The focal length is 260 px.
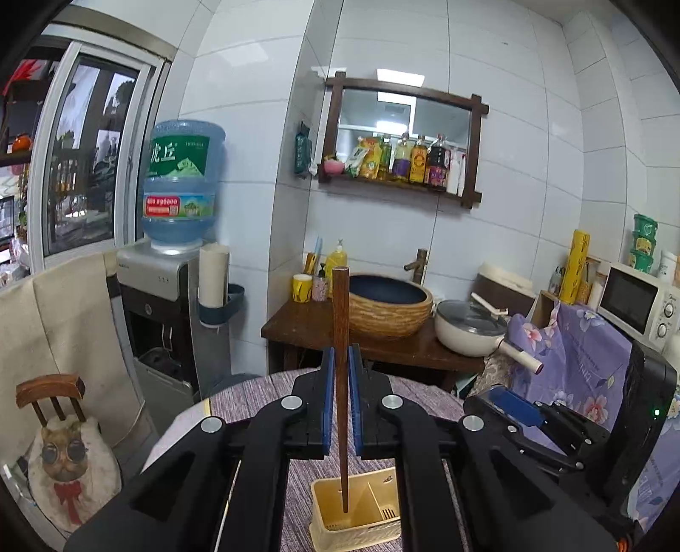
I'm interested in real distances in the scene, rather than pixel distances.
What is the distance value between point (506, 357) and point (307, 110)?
120.0 centimetres

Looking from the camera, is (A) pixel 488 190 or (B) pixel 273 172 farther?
(A) pixel 488 190

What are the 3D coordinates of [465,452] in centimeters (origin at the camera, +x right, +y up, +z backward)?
(3.6, -4.8, -5.8)

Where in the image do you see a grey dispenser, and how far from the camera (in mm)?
(157, 275), 601 mm

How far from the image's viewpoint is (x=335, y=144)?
42.62 inches

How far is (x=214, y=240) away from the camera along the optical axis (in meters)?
0.854

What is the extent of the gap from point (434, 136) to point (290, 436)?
49.74 inches

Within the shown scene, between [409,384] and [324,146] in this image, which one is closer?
[409,384]

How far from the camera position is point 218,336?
0.866m

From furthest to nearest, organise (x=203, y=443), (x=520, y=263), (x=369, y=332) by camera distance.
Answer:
(x=520, y=263), (x=369, y=332), (x=203, y=443)

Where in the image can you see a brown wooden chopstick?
(341,383)

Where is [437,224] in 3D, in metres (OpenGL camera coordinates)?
(0.445, 0.278, -1.116)

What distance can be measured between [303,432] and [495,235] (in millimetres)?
1296

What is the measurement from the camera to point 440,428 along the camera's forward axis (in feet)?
0.239

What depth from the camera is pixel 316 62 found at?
79.0cm

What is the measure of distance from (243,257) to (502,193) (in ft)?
3.850

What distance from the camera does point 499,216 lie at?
1.055m

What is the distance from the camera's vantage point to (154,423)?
82.7 cm

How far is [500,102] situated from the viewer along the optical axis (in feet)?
2.867
